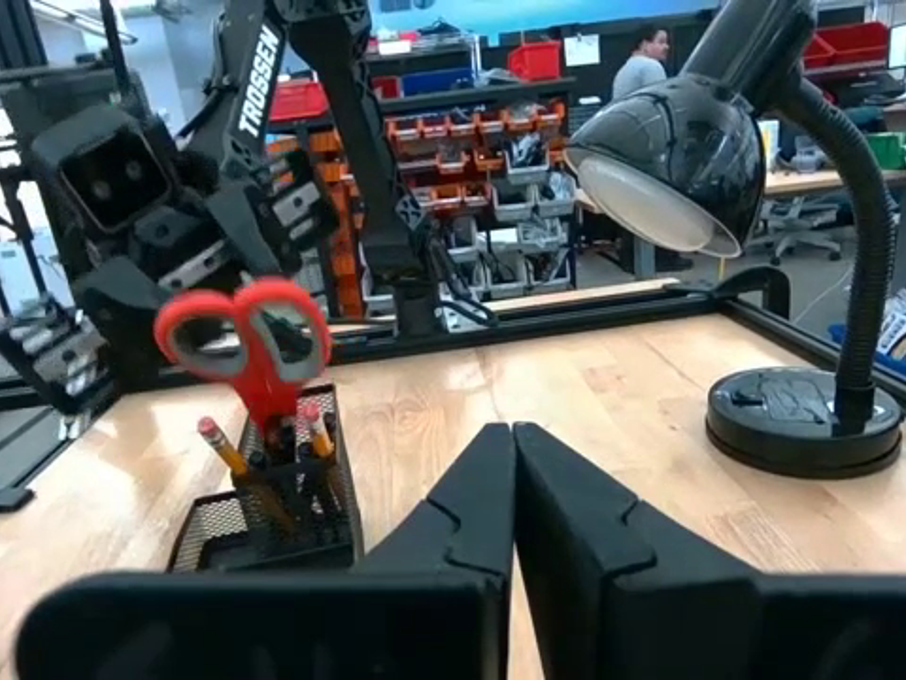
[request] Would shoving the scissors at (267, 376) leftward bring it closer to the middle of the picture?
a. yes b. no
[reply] b
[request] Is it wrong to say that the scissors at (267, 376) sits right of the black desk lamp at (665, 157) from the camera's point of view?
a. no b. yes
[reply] b
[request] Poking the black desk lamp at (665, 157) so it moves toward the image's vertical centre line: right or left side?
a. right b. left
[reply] a
